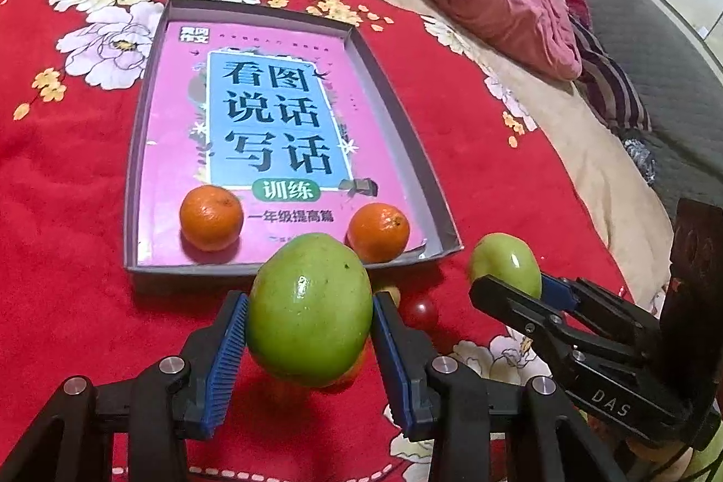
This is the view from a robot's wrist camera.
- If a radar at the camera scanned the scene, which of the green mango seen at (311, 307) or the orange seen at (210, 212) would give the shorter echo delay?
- the green mango
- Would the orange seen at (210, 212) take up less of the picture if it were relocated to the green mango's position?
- no
